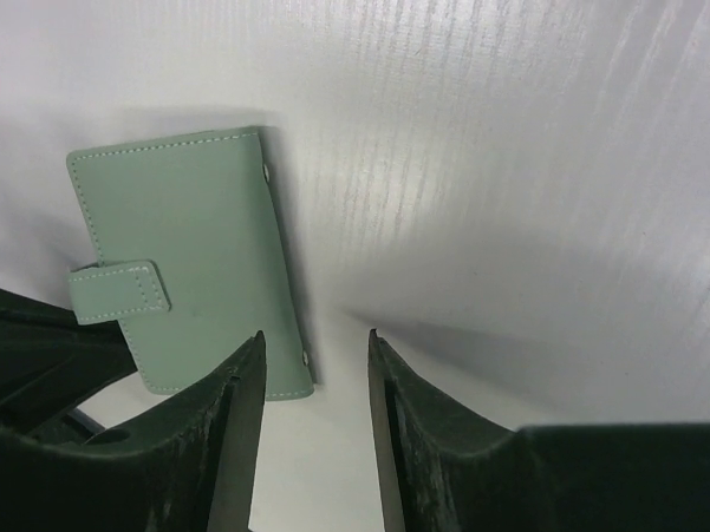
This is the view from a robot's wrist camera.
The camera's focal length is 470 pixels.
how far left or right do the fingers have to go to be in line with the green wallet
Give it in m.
left by 0.048

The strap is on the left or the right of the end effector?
left

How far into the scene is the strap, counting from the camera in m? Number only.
0.177

